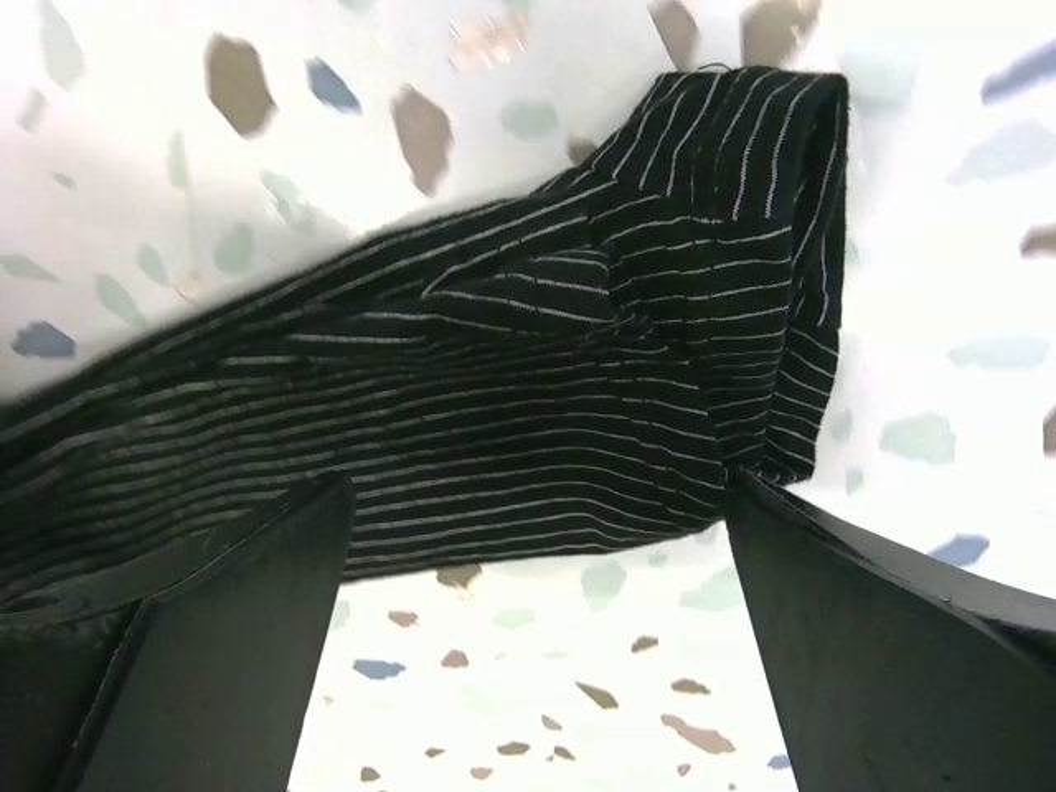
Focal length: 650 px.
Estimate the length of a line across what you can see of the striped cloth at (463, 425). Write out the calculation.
Physical span ≈ 9.5 cm
Edges: (371, 242), (529, 555)
Span in pixels = √((529 - 371)² + (555 - 242)²) = 351 px
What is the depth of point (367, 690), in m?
0.24
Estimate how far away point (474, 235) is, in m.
0.14
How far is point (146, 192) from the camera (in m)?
0.15
